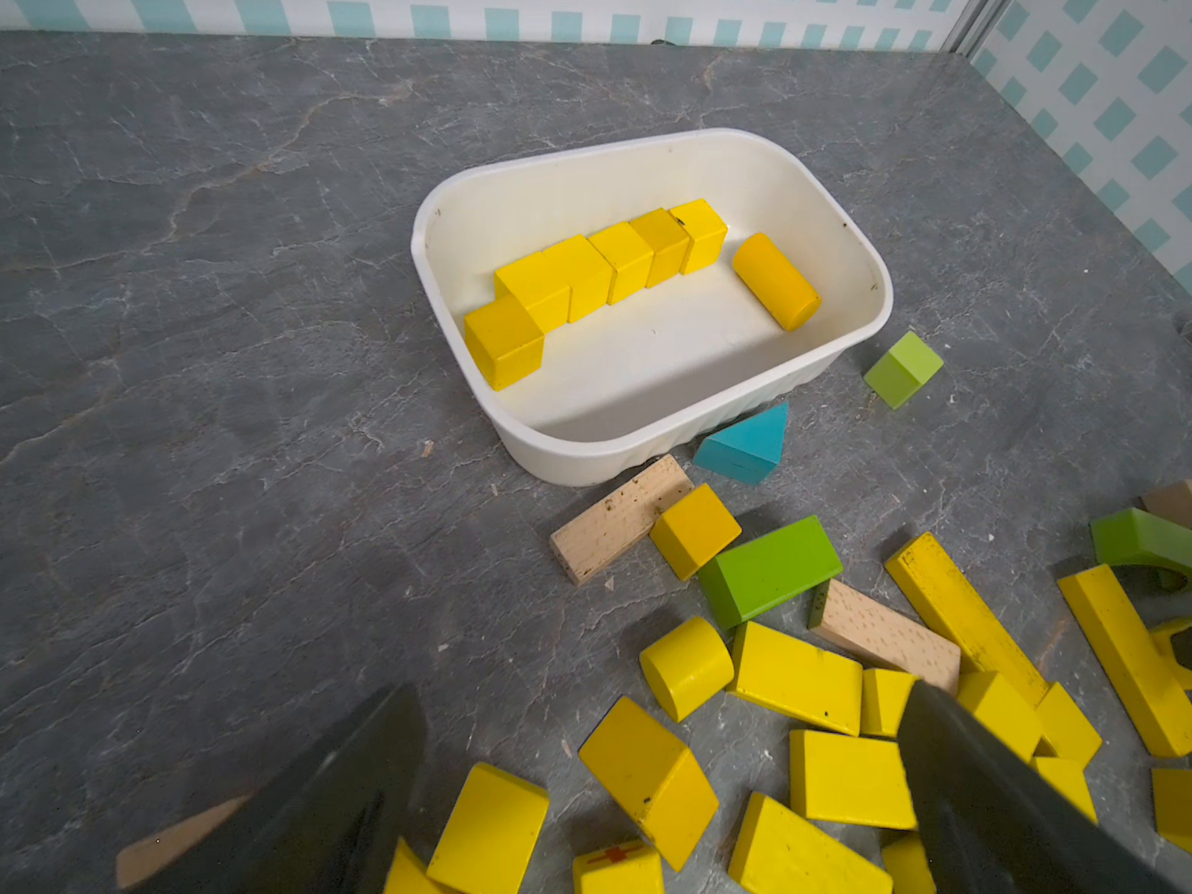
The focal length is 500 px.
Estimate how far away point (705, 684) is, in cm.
20.8
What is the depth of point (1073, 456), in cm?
35.9
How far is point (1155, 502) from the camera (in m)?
0.347
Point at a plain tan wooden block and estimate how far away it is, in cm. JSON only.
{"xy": [597, 536], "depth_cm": 23.8}
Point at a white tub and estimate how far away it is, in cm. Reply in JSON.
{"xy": [682, 355], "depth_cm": 31.2}
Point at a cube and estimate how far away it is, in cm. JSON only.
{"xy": [902, 371], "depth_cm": 32.0}
